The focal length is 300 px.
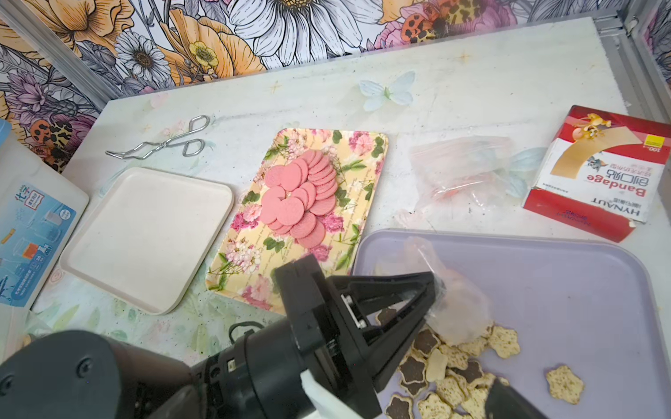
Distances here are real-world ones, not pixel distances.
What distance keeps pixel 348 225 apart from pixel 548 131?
1.012ft

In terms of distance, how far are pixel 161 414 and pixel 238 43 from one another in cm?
75.3

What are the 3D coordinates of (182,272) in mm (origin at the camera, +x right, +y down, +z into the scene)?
(-236, 92, 466)

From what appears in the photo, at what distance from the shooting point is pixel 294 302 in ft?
0.55

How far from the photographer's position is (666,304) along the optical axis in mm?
280

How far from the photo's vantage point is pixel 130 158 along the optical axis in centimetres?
66.5

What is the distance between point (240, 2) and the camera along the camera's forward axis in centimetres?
62.9

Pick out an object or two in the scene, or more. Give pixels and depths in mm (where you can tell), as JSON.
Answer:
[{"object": "purple tray", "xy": [595, 301], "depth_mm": 295}, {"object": "red bandage box", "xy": [599, 167], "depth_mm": 327}, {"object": "empty beige tray", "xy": [145, 237], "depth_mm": 525}, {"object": "floral tray", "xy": [362, 154], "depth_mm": 481}, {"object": "clear ziploc bag", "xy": [457, 305]}]

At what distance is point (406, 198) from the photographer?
422 mm

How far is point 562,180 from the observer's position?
332 millimetres

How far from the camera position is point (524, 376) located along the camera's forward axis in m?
0.28

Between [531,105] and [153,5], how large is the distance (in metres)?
0.75

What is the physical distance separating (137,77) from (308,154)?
2.017 feet

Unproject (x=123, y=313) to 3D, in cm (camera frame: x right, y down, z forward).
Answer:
(-32.7, 15.1, 46.4)

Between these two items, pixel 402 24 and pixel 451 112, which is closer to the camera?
pixel 451 112

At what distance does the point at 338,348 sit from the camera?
169 millimetres

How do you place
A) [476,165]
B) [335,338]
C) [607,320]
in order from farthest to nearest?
[476,165] > [607,320] > [335,338]
